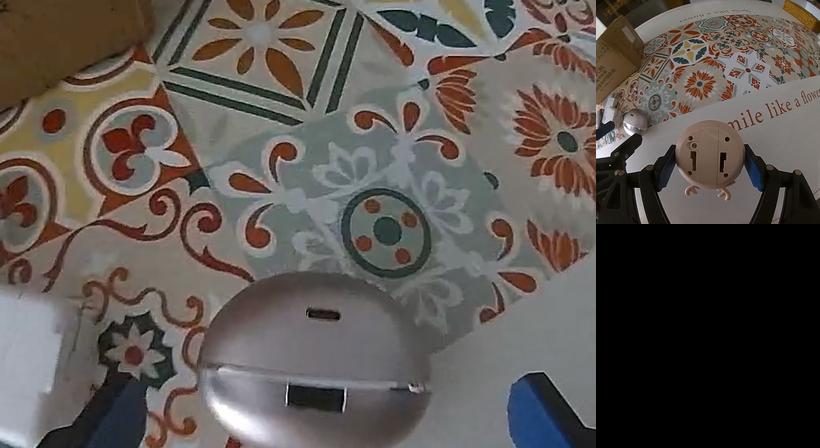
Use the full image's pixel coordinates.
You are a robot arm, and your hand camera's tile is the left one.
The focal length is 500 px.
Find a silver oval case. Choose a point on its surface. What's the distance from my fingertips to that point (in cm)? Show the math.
Where the fingertips would meet: at (325, 372), depth: about 13.1 cm
Silver oval case: at (316, 364), depth: about 12.0 cm
Forward = object depth - fingertip depth = 12.0 - 13.1 = -1.1 cm
Right of the fingertips: about -0.2 cm
Down from the fingertips: about -0.5 cm
Total distance = sqrt(forward^2 + right^2 + down^2) = sqrt((-1.1)^2 + (-0.2)^2 + (-0.5)^2) = 1.2 cm
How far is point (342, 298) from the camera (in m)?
0.130
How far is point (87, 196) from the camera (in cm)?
16.2
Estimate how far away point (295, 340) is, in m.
0.122
